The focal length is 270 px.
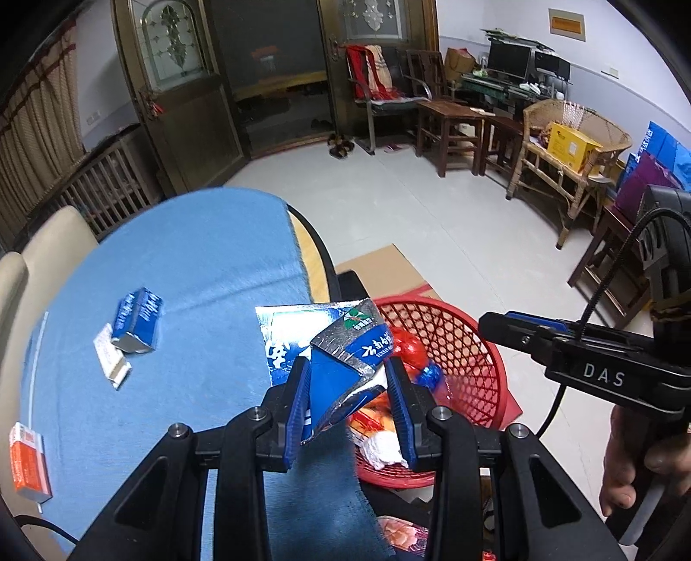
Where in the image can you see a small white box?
(111, 360)

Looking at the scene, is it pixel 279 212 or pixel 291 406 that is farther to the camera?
pixel 279 212

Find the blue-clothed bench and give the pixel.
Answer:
(194,259)

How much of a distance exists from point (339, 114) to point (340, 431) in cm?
248.4

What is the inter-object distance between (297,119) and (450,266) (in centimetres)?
212.4

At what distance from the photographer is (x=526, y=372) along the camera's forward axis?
73.5cm

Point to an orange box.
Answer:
(29, 462)

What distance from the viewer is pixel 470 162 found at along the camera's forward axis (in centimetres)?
171.1

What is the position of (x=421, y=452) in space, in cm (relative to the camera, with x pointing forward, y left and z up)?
(6.1, -2.1, -4.3)

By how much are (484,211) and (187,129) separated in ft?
6.722

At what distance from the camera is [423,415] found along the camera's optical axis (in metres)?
0.074

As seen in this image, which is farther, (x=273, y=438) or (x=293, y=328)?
(x=293, y=328)

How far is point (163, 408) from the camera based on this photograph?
0.231m

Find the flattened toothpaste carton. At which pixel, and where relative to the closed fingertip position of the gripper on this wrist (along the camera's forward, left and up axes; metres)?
(346, 345), offset (-0.016, -0.001, 0.013)

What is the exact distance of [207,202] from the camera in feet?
1.665

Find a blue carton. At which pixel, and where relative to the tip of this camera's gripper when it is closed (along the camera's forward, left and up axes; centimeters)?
(137, 320), offset (13.6, 27.3, 0.1)

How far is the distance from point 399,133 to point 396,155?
1.865 feet

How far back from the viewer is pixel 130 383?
25.0 centimetres

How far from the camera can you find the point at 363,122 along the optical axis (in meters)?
2.048

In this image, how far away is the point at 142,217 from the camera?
546 mm

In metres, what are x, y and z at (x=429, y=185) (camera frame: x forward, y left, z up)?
(1.540, -0.545, 0.708)

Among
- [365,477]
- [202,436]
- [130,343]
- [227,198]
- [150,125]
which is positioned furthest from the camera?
[150,125]
